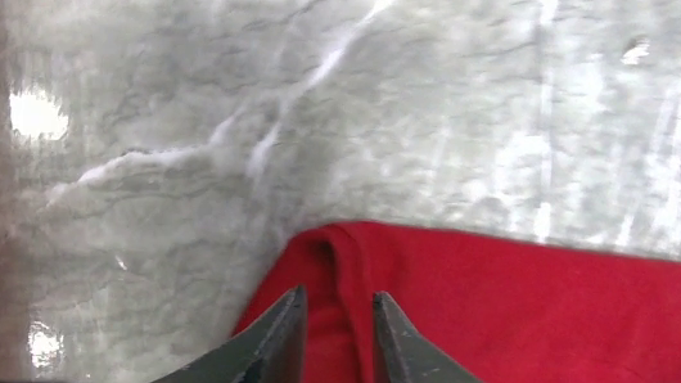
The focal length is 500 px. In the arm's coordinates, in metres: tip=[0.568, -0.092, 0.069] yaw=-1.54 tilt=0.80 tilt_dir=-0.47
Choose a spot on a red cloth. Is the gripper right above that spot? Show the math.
Red cloth: pixel (544, 321)
Going straight down, the gripper lands at: (288, 266)
Gap right in the image ≈ 0.130 m
Gap up in the image ≈ -0.040 m
Image right, in the arm's axes = (cos(yaw), sin(yaw)) = (cos(-1.54), sin(-1.54)) = (0.031, -1.000)
Image up, in the arm's axes = (-sin(yaw), cos(yaw)) = (1.000, 0.031)
Move = gap right · image right + gap up · image up = 0.130 · (0.031, -1.000) + (-0.040) · (1.000, 0.031) = (-0.036, -0.131) m
New position = tip + move = (0.568, -0.092) + (-0.036, -0.131) = (0.532, -0.223) m
Distance to move = √((-0.036)² + (-0.131)²) = 0.136 m
Lined up (within 0.02 m)? 0.136 ≥ 0.02, so no
